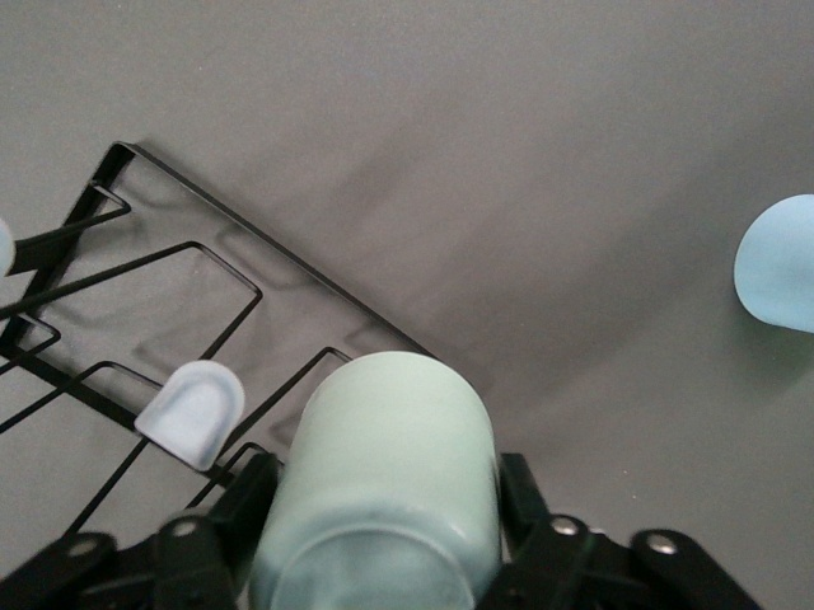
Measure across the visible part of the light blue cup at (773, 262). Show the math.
Actual size ~ 6.7 cm
Opposite edges: (773, 205), (773, 324)
Size in pixels = 324 - 205 = 119 px
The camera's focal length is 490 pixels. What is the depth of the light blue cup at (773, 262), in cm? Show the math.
Depth = focal length * actual size / size in pixels = 490 * 6.7 / 119 = 27.6 cm
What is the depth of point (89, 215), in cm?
25.4
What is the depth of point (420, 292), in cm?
27.4
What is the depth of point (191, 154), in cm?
25.0
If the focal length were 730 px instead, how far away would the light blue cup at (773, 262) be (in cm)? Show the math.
Depth = focal length * actual size / size in pixels = 730 * 6.7 / 119 = 41.1 cm
